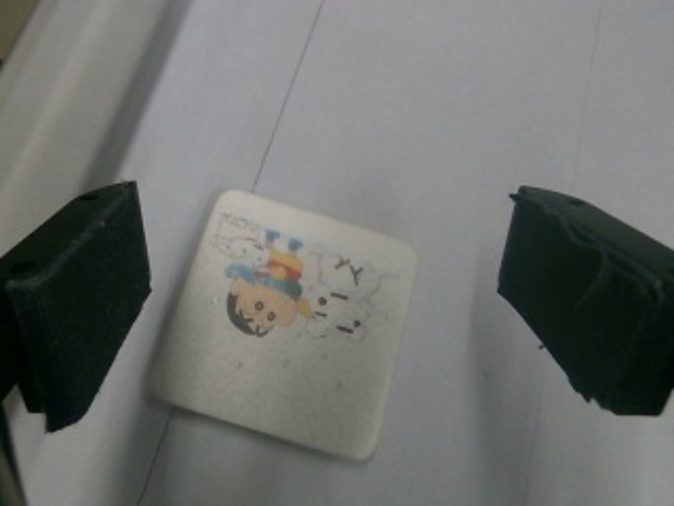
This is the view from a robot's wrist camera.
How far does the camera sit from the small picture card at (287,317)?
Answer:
116 mm, roughly.
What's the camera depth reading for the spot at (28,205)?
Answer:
I'd say 118 mm.
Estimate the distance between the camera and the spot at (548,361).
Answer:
The spot at (548,361) sits about 131 mm away.
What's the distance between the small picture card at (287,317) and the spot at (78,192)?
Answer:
Roughly 68 mm.
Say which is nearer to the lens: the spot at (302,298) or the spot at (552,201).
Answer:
It looks like the spot at (552,201) is nearer.
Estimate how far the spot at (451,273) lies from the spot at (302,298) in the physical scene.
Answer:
Around 44 mm, point to point.
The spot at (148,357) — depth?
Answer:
Somewhere near 114 mm.
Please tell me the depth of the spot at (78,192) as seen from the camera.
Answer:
About 121 mm.
